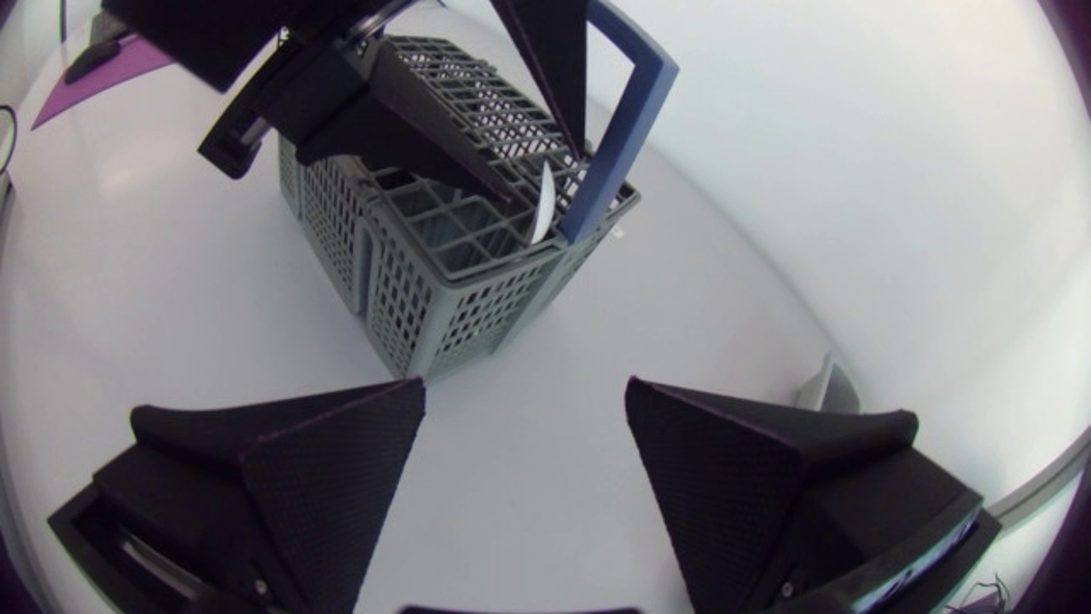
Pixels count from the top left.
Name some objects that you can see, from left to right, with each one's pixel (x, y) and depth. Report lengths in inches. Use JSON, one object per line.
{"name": "gray plastic object", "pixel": [438, 277], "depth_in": 5.4}
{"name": "gray plastic object", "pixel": [653, 75], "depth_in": 4.7}
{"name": "gray plastic object", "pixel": [831, 391], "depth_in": 14.3}

